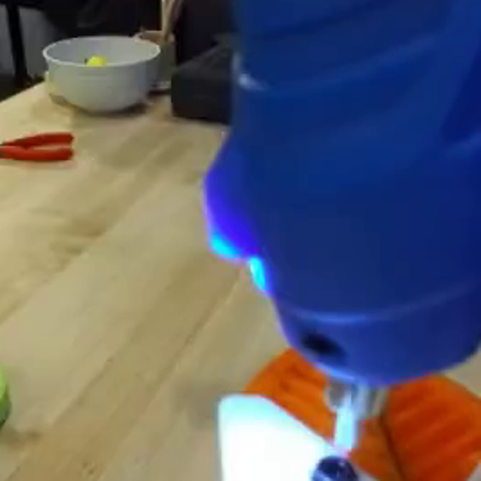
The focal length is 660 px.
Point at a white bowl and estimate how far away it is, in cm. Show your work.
Pixel: (103, 89)
Opposite edges: (47, 74), (155, 74)
Apparent span = 155 - 47 = 108 px
Physical span ≈ 13.8 cm
Depth = focal length * physical span / apparent span = 660 * 13.8 / 108 = 84.3 cm
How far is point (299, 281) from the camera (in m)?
0.090
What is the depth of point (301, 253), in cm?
8.6
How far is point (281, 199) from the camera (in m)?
0.081
